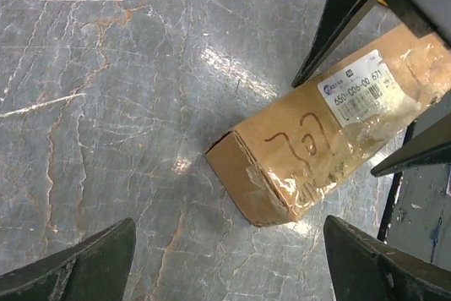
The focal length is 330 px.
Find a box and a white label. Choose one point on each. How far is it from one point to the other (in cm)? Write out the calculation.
Box: pixel (281, 159), depth ≈ 21.5 cm
White label: pixel (364, 90), depth ≈ 25.1 cm
Difference across the image ≈ 8.8 cm
Depth difference = 25.1 − 21.5 = 3.6 cm
Total distance = √(difference across the image² + depth difference²) = √(8.8² + 3.6²) = 9.5 cm
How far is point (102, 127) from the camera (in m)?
0.248
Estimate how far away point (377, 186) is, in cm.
33.4
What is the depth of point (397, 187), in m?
0.343
